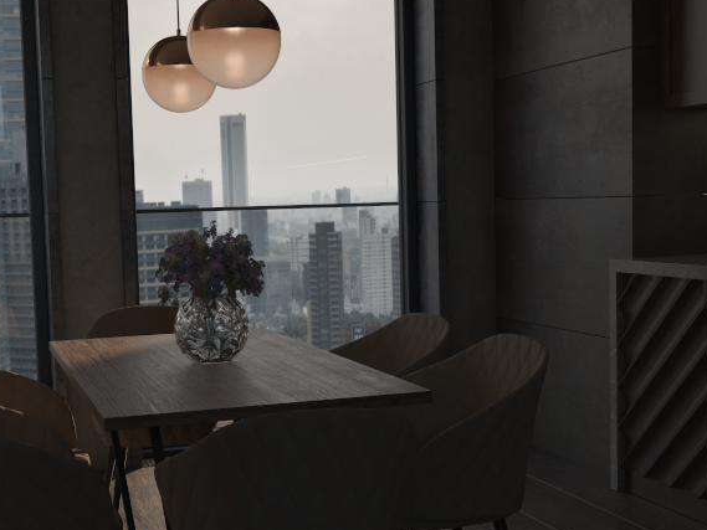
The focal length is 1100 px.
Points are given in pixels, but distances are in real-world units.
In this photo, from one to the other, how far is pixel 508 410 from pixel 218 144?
302cm

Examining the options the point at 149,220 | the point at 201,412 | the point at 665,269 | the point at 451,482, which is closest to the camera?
the point at 201,412

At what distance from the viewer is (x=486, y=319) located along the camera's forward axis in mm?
5687

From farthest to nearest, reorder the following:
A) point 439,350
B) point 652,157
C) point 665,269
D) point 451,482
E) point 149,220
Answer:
point 149,220 → point 652,157 → point 665,269 → point 439,350 → point 451,482

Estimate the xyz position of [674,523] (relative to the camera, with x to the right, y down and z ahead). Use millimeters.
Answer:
(1178, 953, 4100)

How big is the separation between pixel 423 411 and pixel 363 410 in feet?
3.81

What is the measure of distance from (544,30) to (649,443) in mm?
1963

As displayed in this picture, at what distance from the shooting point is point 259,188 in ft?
18.1

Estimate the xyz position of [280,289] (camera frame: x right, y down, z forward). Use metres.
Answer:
(-0.37, 0.13, 5.58)

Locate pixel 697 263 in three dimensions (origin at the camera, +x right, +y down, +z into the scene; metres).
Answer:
(1.25, 0.00, 4.09)

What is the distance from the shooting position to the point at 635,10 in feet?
14.8

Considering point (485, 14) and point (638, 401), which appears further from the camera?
point (485, 14)

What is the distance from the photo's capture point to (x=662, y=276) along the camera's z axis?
13.9ft

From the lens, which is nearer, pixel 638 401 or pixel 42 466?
pixel 42 466

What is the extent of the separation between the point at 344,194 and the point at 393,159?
0.32 meters

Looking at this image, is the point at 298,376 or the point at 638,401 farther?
the point at 638,401

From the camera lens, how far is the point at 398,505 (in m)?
2.18

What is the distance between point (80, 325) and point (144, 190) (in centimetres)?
77

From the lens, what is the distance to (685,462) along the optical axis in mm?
4168

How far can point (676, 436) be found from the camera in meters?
4.17

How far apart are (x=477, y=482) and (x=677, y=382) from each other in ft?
5.55

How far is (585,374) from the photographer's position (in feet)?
16.2

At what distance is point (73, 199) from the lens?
4939 millimetres
